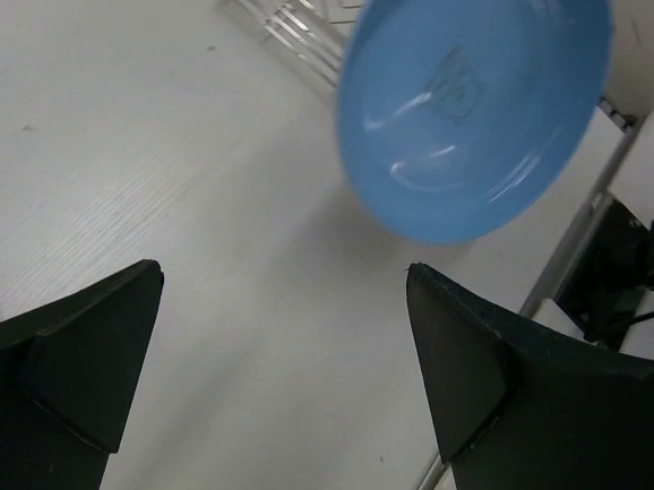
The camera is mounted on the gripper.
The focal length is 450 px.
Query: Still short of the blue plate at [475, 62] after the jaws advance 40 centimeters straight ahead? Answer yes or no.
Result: no
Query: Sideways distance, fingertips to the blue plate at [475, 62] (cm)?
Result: right by 11.9 centimeters
